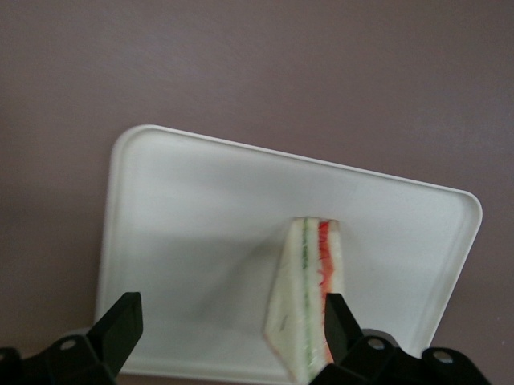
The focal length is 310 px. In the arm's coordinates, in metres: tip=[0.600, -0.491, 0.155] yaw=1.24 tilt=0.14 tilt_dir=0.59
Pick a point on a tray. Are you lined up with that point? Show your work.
Tray: pixel (202, 208)
Spot straight below the gripper: (229, 212)
Offset right in the image ≈ -0.025 m
Offset up in the image ≈ 0.006 m
Image right, in the arm's axes = (cos(yaw), sin(yaw)) = (cos(1.24), sin(1.24)) = (0.325, 0.946)
Image up, in the arm's axes = (-sin(yaw), cos(yaw)) = (-0.946, 0.325)
Move = offset right × image right + offset up × image up = -0.025 × (0.325, 0.946) + 0.006 × (-0.946, 0.325) = (-0.014, -0.022) m
Goal = tip + move = (0.600, -0.491) + (-0.014, -0.022) = (0.586, -0.513) m
Length of the move = √((-0.014)² + (-0.022)²) = 0.026 m
Lined up (within 0.02 m)? 0.026 ≥ 0.02, so no
